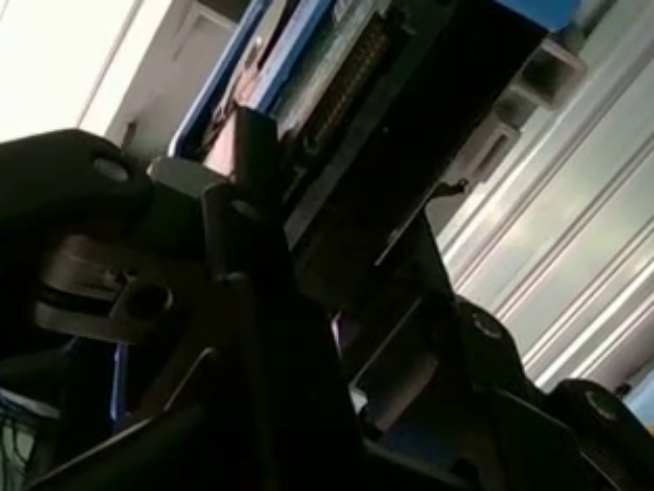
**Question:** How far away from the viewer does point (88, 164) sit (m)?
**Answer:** 0.107 m

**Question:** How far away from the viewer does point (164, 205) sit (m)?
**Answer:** 0.115 m

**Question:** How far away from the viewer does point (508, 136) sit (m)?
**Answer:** 0.464 m

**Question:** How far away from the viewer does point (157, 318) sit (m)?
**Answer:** 0.112 m

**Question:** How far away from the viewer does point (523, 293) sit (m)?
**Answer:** 0.553 m

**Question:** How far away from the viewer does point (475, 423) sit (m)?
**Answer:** 0.104 m

